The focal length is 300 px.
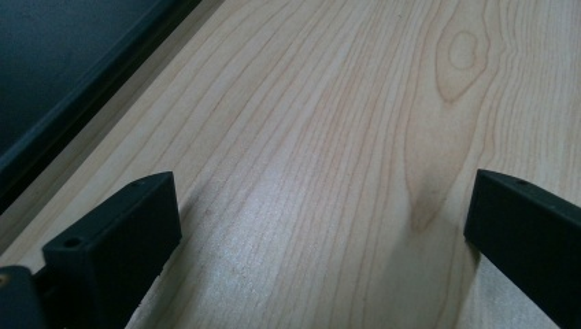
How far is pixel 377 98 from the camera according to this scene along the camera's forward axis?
13.7 cm

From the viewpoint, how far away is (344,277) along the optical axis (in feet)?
0.338

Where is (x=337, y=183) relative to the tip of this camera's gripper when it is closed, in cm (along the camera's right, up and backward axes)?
(0.9, 0.0, -0.5)

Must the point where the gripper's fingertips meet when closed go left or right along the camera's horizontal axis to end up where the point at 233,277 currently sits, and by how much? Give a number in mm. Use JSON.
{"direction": "left", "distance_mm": 29}

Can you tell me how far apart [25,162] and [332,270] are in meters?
0.134

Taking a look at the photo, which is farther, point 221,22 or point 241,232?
point 221,22

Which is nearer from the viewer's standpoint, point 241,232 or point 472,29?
point 241,232

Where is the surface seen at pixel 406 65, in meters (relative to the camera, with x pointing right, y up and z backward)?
(0.057, 0.049, -0.146)

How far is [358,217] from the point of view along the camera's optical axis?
112 millimetres

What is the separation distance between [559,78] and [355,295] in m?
0.144

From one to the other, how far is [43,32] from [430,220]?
0.210 meters

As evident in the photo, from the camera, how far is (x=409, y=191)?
117mm

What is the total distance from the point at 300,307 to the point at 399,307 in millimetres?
33

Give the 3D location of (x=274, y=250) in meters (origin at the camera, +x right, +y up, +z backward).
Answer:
(-0.006, -0.031, -0.108)

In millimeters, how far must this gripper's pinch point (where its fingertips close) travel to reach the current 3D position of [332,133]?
27

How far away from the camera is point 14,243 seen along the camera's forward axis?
10.9cm

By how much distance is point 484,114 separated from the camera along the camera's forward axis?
0.436 feet

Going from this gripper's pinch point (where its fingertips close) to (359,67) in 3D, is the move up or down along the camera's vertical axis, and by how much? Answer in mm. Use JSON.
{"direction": "up", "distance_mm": 55}

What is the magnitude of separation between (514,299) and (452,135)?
0.221 feet

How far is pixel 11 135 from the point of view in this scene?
12.8 cm

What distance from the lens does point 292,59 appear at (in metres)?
0.148

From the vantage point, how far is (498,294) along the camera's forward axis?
8.6 centimetres

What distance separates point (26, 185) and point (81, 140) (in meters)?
0.028

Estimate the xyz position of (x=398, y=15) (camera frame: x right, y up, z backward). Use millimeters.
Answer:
(59, 82, -162)
